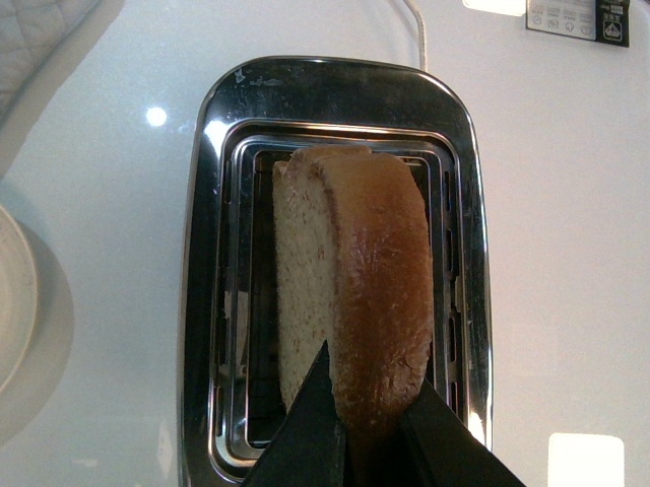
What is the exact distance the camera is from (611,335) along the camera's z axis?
426mm

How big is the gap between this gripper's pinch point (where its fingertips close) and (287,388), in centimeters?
8.8

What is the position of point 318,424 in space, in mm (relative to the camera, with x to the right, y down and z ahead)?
(-1, 29, 67)

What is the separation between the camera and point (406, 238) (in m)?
0.07

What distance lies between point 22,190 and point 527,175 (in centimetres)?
50.1

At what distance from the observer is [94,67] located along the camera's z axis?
15.24 inches

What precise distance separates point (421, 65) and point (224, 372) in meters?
0.39

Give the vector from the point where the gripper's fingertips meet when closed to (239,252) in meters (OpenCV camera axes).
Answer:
(-0.049, -0.020, 0.095)

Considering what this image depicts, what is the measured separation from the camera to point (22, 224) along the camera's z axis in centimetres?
35.3

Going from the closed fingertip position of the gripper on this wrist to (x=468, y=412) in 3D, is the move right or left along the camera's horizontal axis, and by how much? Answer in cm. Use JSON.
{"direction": "right", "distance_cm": 6.3}

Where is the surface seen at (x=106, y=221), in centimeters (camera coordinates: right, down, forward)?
(-20.0, -2.4, 36.6)

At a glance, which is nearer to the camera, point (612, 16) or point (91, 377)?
point (91, 377)

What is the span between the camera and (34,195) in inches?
14.15

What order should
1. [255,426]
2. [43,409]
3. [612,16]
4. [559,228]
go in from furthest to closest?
1. [612,16]
2. [559,228]
3. [43,409]
4. [255,426]

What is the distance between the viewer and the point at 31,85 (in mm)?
371

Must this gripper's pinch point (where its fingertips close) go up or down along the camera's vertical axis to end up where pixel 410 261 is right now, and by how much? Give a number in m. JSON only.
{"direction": "up", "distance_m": 0.020}

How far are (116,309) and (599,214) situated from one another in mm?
509

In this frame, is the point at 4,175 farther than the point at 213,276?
Yes

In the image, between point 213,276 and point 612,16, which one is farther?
point 612,16

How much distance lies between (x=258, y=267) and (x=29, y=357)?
0.27 metres

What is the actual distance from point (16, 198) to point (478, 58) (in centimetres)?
48.9

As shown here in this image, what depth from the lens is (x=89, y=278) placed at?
14.02 inches

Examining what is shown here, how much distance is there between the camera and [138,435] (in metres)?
0.34

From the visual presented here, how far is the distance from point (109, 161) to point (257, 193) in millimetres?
247

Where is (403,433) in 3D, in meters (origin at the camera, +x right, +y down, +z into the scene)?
(0.013, 0.031, 0.067)

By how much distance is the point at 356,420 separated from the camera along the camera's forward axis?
0.215 feet

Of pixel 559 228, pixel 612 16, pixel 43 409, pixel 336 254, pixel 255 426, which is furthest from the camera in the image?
pixel 612 16
